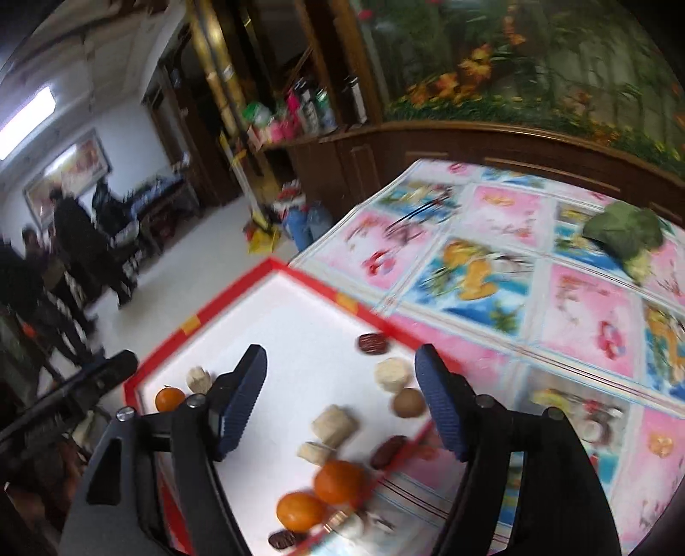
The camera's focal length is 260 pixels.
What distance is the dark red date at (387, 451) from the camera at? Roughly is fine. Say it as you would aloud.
one hundred fifty-one millimetres
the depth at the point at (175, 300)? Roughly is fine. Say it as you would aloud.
one thousand nine hundred twenty-one millimetres
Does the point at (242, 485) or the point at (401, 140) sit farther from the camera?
the point at (401, 140)
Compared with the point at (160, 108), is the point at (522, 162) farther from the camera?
no
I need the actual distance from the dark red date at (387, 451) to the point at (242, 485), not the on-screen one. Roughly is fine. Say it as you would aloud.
one hundred twenty millimetres
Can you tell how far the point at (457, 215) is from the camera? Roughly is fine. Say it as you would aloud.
three hundred sixty millimetres
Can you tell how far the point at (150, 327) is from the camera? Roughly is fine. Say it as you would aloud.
one thousand seven hundred forty-seven millimetres
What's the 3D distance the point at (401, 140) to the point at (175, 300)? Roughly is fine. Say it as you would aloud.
two thousand fifty-two millimetres
